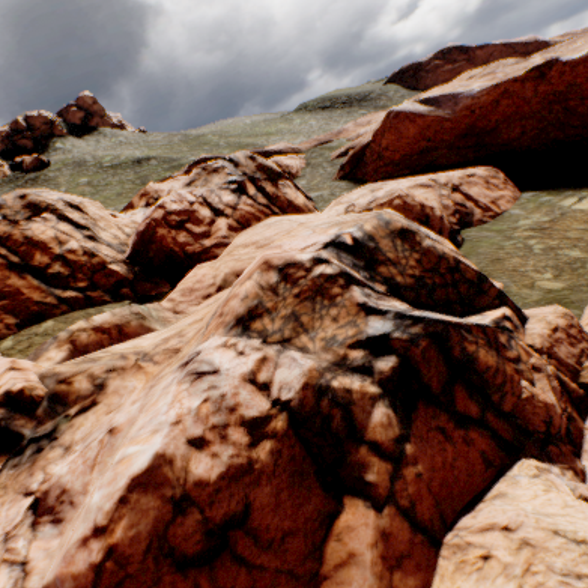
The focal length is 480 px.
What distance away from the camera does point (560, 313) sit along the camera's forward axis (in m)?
15.9

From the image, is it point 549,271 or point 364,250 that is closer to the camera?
point 364,250

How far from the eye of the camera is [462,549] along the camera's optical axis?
29.6 ft

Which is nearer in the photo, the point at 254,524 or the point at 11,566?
the point at 254,524

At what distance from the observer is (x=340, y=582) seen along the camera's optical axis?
27.8 feet

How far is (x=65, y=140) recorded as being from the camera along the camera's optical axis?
75.4 metres

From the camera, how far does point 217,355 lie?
11682 millimetres

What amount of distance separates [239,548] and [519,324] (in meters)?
10.6

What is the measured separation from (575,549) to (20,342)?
2615 cm

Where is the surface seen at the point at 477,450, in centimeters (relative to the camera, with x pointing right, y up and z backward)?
(404, -353, -1092)

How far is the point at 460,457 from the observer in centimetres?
1058

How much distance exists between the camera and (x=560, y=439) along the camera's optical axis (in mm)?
12405

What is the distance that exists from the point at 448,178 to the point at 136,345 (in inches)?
918

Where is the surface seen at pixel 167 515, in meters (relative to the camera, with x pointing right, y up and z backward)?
(-2.24, -3.92, -8.01)

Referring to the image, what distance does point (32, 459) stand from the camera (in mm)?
13928

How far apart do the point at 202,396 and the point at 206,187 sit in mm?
27098

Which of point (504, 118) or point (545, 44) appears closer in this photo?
point (504, 118)

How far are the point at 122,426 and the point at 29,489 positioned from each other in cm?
354

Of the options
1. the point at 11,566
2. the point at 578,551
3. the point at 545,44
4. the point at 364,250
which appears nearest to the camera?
the point at 578,551

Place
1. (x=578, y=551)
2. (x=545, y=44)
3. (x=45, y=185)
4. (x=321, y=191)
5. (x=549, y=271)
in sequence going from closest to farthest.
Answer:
(x=578, y=551) < (x=549, y=271) < (x=321, y=191) < (x=45, y=185) < (x=545, y=44)

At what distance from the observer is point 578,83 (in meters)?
38.4

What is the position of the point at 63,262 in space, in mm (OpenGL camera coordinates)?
(-14360, 1921, -28891)

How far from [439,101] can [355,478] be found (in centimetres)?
3861
